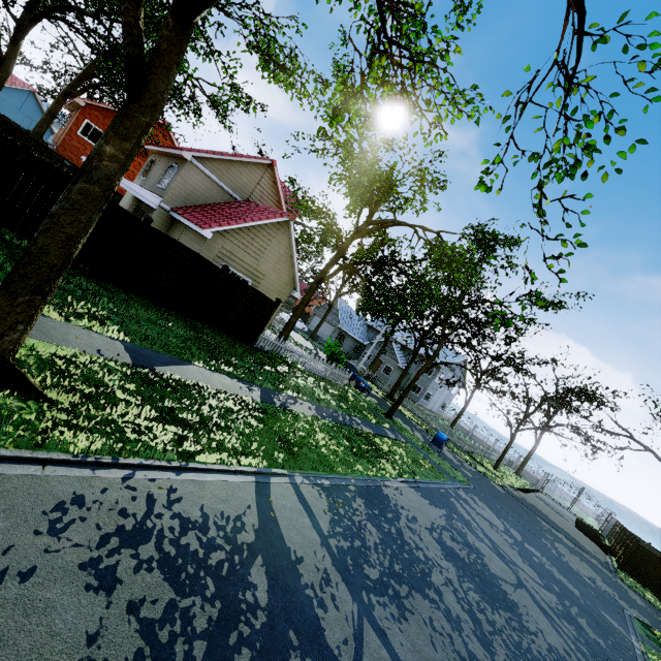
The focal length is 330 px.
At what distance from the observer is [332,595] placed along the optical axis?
179 inches

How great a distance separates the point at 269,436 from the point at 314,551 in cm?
313

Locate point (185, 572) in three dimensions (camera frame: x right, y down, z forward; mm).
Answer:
(-1568, 2618, 3572)

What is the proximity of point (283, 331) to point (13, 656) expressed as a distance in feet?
51.0

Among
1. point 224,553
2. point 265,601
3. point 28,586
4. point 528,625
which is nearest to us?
point 28,586

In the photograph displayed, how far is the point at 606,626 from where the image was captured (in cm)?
1019

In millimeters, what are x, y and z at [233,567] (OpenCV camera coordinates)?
(-1170, 2872, 4004)

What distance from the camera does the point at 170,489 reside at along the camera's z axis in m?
4.58

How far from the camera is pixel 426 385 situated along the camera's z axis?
44.1m

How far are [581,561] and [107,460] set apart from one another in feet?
74.8

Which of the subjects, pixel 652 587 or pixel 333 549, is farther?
pixel 652 587

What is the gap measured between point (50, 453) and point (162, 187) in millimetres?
19140

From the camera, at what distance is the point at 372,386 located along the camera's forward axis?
34.2 metres

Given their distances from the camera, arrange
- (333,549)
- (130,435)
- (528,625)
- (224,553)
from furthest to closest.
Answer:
(528,625) → (333,549) → (130,435) → (224,553)

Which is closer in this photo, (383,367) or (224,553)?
(224,553)

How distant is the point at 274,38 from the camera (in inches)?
656

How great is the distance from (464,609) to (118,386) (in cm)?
757

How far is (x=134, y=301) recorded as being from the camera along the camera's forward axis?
1027cm

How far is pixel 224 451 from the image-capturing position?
6.04 metres

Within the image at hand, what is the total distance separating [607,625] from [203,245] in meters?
20.6

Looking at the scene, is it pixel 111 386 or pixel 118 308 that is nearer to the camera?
pixel 111 386

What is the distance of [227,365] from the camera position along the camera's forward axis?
415 inches

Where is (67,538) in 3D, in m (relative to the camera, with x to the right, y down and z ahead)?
(-2.52, 2.00, 3.17)
